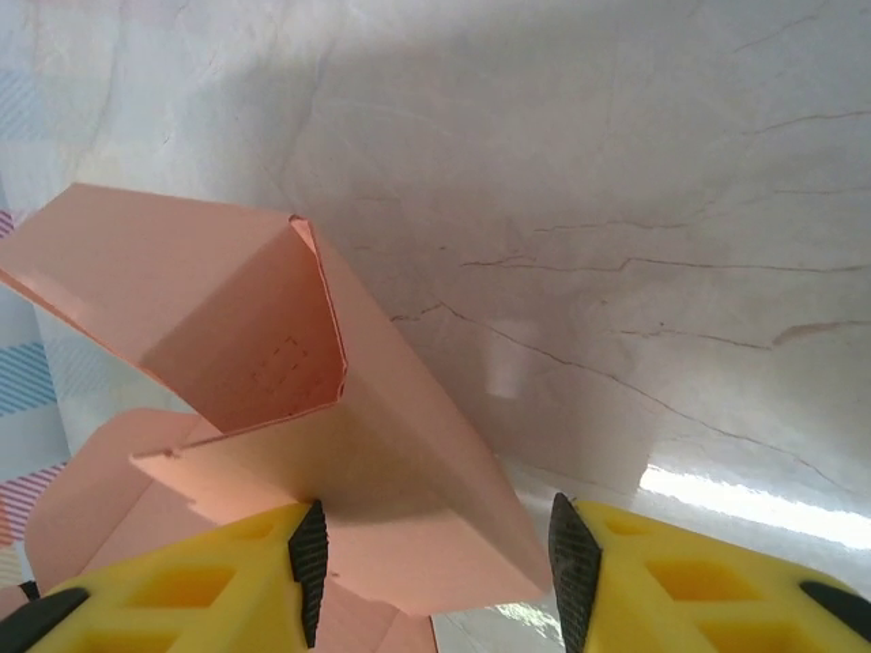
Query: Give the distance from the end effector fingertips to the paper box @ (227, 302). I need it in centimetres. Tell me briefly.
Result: The paper box @ (227, 302) sits 5.3 centimetres from the gripper's fingertips.
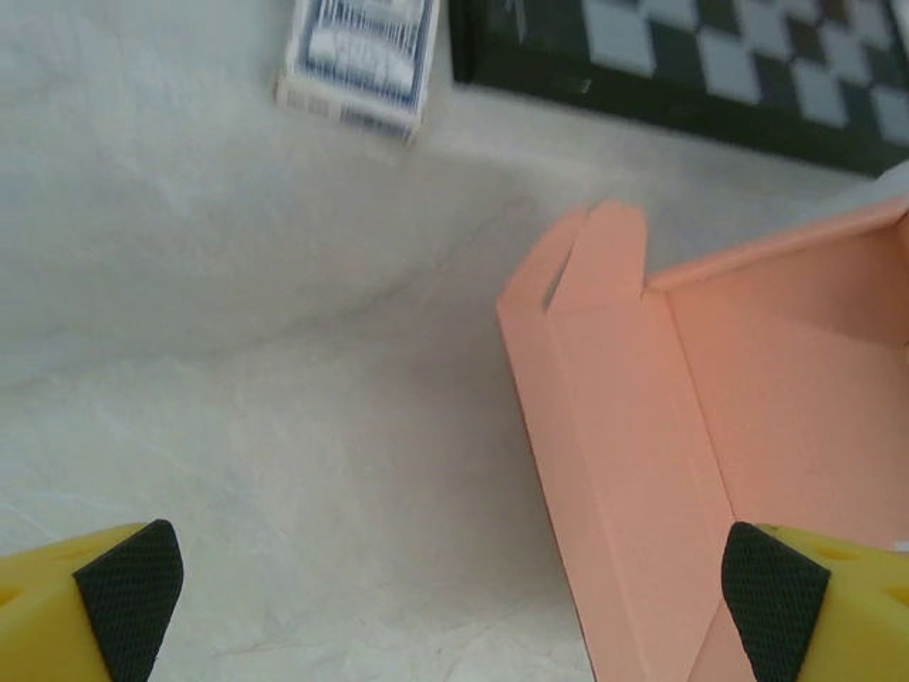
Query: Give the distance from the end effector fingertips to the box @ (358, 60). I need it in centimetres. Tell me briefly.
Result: The box @ (358, 60) sits 22.7 centimetres from the gripper's fingertips.
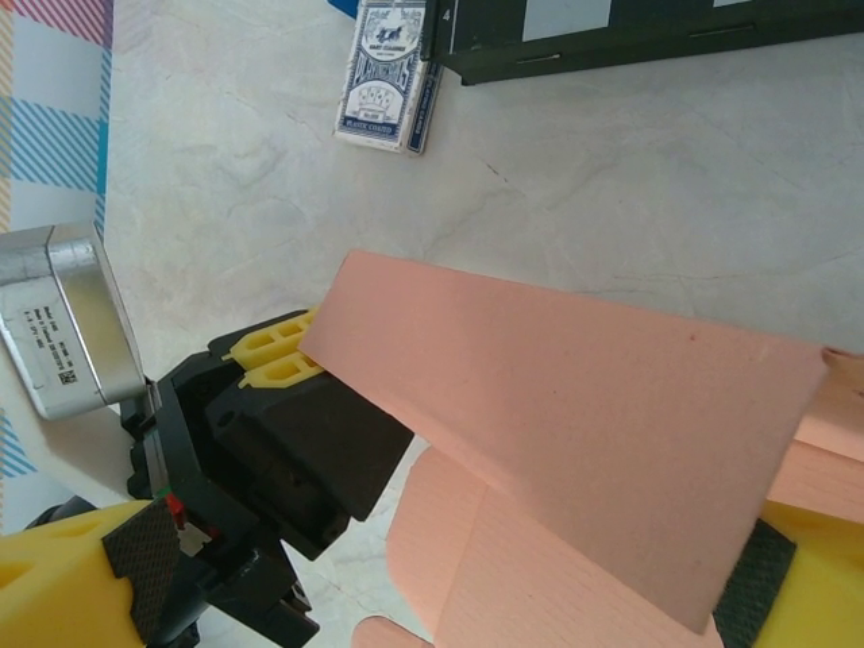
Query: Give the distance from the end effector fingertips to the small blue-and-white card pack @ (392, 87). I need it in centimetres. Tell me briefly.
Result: The small blue-and-white card pack @ (392, 87) sits 28.8 centimetres from the gripper's fingertips.
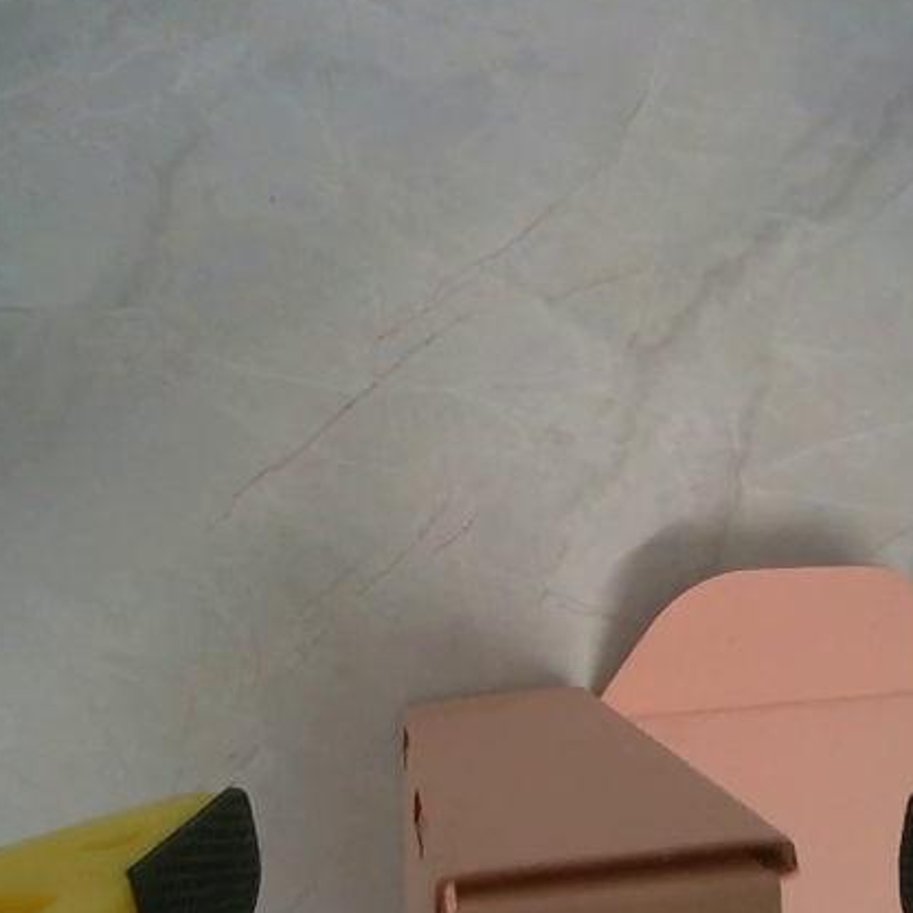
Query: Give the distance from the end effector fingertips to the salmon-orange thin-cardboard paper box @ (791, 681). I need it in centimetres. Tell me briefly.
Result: The salmon-orange thin-cardboard paper box @ (791, 681) sits 12.9 centimetres from the gripper's fingertips.
